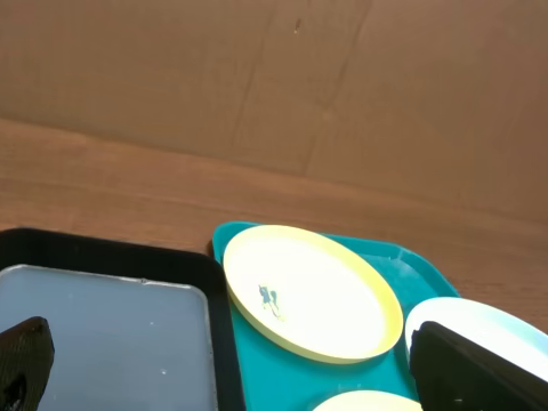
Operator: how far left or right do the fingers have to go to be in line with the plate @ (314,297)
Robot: 0.083 metres right
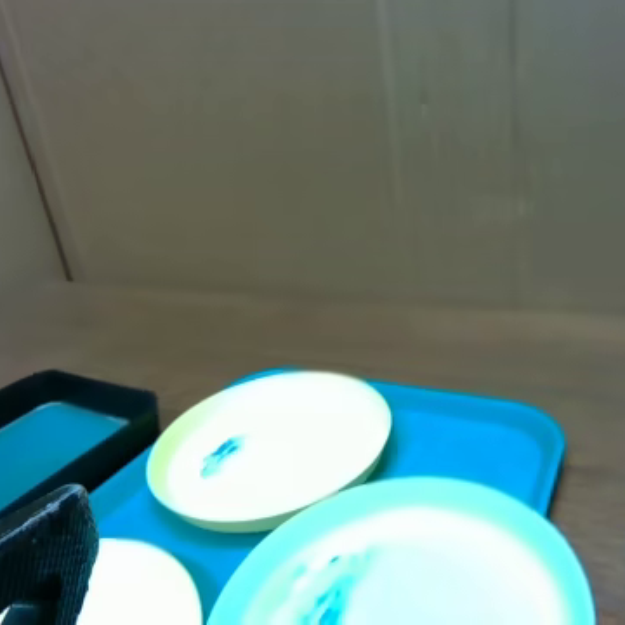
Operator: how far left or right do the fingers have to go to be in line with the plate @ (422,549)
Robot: 0.034 metres right
